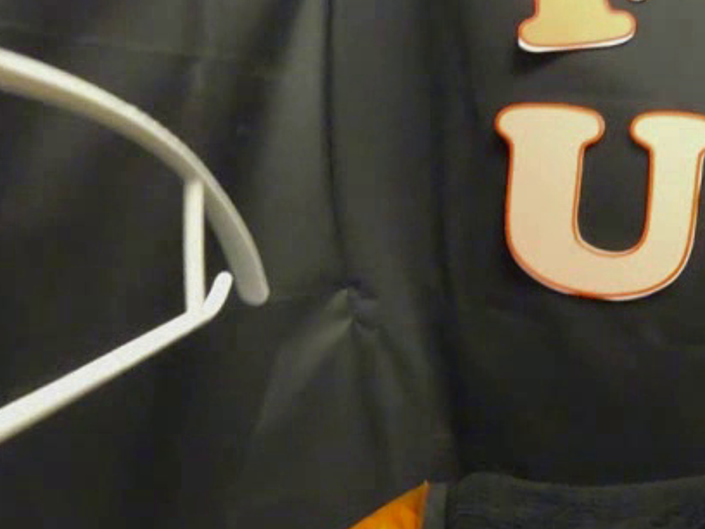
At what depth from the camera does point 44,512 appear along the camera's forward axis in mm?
495

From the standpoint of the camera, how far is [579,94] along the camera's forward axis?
734 mm

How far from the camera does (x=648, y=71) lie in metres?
0.674

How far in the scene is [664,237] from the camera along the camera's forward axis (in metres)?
0.701

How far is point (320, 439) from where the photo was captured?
2.874ft

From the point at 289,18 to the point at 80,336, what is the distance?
64.3 cm

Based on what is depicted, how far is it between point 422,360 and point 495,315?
0.526ft

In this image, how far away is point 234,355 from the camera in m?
0.774

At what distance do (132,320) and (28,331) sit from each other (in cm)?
13.7

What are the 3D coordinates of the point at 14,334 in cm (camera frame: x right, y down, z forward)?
(-33.8, 8.1, 47.0)

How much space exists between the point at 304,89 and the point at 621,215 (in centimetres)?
55.3

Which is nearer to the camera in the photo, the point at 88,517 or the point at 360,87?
the point at 88,517

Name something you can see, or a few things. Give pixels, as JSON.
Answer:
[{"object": "black knit garment", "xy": [631, 521]}]

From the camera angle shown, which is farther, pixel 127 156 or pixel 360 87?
pixel 360 87

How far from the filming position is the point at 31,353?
1.598 feet

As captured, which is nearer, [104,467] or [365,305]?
[104,467]

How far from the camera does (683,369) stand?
2.342 feet

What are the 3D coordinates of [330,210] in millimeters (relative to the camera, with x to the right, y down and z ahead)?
(-37, -102, 916)
